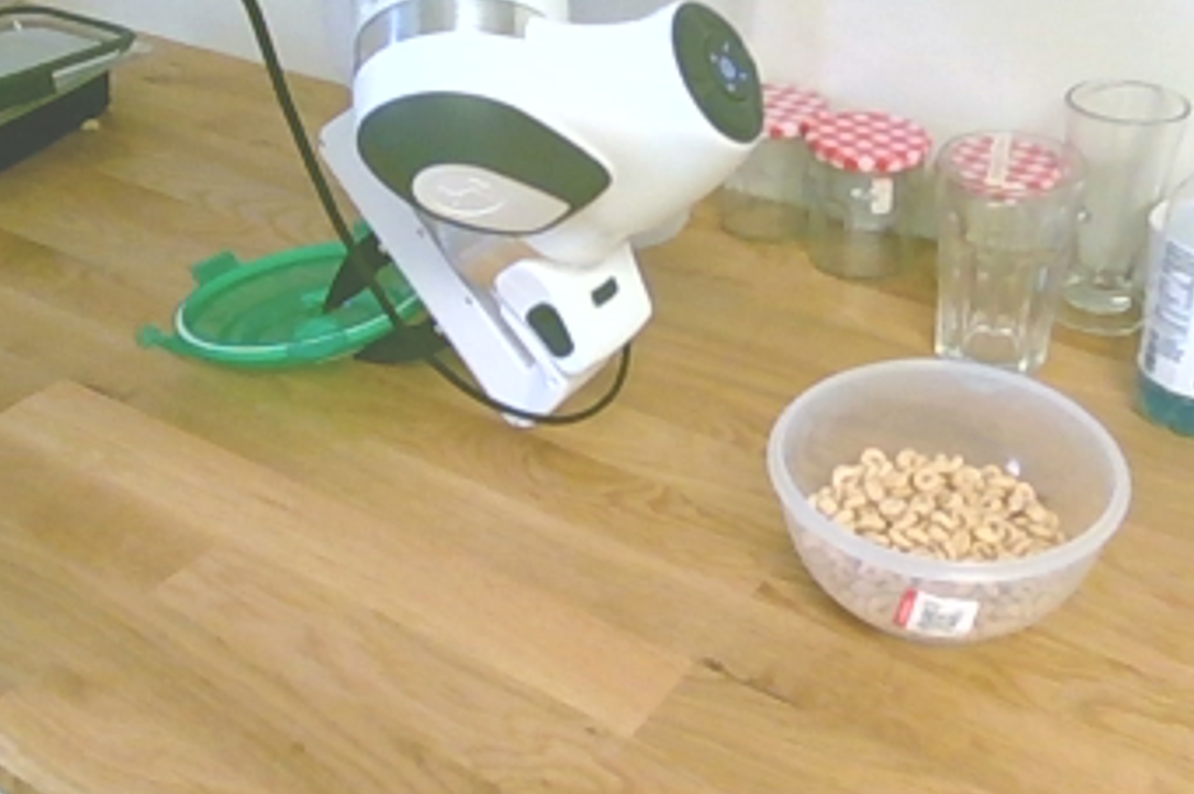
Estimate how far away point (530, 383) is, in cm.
73.2
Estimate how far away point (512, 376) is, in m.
0.737
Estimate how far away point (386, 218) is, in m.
0.738
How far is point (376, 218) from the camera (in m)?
0.743
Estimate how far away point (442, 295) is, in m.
0.740
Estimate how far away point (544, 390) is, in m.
0.721
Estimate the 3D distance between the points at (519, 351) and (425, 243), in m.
0.078
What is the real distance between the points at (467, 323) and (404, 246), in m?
0.055
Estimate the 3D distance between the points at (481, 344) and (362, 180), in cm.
11.0
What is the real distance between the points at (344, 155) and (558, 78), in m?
0.222
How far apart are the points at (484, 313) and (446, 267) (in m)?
0.032
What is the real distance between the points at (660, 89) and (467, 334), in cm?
23.2
